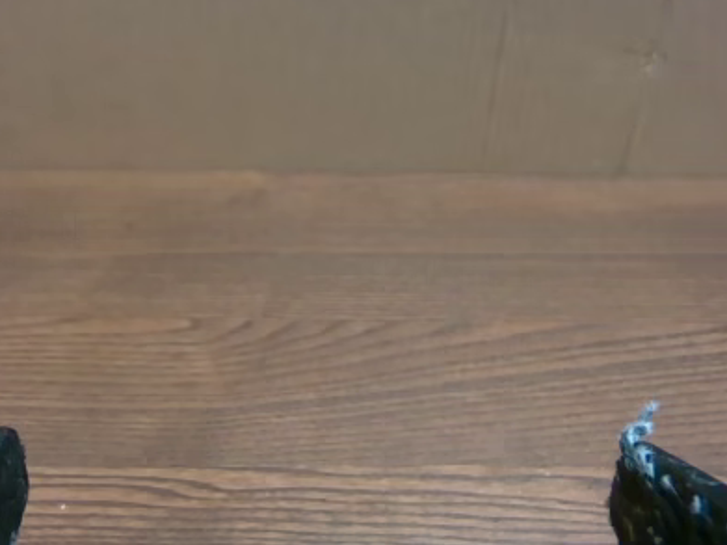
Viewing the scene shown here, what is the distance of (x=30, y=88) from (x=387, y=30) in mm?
350

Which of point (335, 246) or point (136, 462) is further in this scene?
point (335, 246)

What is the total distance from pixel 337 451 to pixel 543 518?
10.2 centimetres

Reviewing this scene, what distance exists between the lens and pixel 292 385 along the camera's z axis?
0.35 meters

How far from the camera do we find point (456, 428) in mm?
330

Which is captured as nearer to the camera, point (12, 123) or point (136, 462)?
point (136, 462)

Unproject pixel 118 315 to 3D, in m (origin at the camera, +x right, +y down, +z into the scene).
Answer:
(-0.166, 0.029, 0.398)

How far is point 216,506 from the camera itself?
28.0 cm

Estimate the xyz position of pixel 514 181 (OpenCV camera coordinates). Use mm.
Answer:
(149, -91, 610)

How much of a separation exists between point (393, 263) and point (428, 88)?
0.21 m

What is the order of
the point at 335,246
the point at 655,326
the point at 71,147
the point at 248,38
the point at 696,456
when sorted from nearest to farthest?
1. the point at 696,456
2. the point at 655,326
3. the point at 335,246
4. the point at 248,38
5. the point at 71,147

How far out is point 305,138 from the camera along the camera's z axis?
1.973 ft

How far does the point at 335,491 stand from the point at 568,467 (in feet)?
0.39

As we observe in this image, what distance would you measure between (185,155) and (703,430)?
19.57 inches

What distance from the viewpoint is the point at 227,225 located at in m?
0.51

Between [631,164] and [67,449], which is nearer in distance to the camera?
[67,449]

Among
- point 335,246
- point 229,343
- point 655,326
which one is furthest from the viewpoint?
point 335,246

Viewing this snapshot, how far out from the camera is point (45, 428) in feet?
1.02

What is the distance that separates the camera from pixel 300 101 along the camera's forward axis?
1.910 feet

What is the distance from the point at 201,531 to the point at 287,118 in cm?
41.7

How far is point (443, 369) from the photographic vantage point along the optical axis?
36.9cm

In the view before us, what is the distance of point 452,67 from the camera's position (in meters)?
0.57

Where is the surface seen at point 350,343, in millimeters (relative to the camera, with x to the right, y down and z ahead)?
(-9, 45, 385)
